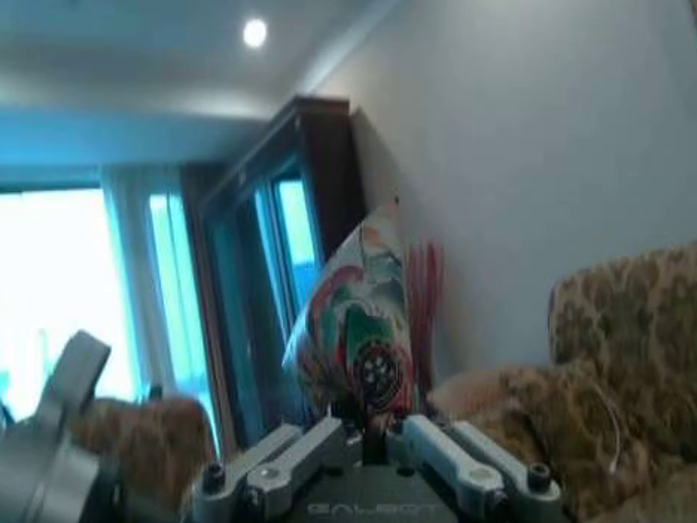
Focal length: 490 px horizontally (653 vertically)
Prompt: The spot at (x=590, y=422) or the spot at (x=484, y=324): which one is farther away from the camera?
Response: spot at (x=484, y=324)

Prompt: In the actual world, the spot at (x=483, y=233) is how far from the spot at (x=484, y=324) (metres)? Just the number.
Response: 0.34

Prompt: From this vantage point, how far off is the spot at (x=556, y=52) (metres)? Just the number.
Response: 2.10

